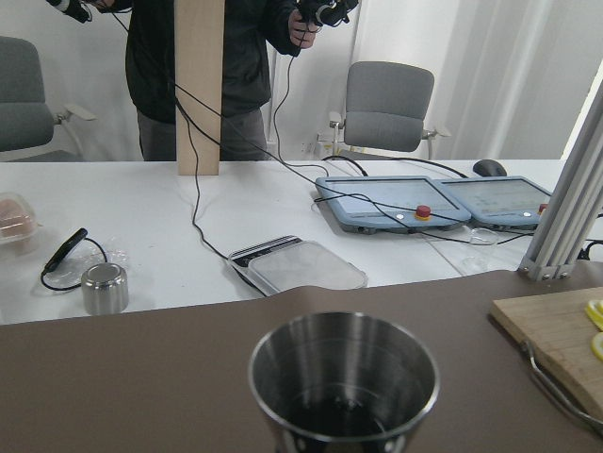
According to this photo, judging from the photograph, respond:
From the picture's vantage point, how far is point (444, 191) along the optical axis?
1.036m

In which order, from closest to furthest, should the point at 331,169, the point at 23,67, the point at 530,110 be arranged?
the point at 331,169 → the point at 23,67 → the point at 530,110

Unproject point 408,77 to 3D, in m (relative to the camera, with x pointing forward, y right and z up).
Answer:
(2.213, 0.537, 0.763)

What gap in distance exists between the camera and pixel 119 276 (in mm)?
587

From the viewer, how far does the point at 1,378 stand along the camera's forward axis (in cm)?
36.8

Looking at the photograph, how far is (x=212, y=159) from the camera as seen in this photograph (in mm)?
1027

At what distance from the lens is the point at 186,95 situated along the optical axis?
37.15 inches

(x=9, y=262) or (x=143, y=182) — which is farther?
(x=143, y=182)

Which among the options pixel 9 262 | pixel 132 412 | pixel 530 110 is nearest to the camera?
pixel 132 412

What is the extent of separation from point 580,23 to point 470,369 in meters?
2.367

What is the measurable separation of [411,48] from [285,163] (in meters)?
1.717

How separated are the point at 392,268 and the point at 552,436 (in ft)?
1.373

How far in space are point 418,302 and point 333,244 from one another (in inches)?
12.51

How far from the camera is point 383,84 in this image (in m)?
2.230

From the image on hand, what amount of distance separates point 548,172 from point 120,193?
4.045ft

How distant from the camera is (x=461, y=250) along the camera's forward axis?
2.848 ft

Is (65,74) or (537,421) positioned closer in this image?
(537,421)

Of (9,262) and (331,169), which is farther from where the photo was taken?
(331,169)

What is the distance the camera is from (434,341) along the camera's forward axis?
1.547ft

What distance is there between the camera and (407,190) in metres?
1.020

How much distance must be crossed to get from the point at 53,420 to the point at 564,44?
264.7 cm

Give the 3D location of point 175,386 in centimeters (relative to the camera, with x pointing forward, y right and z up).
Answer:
(38.3, -11.0, -13.7)

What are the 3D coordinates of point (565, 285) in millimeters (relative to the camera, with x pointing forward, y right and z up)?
(587, 354, -76)
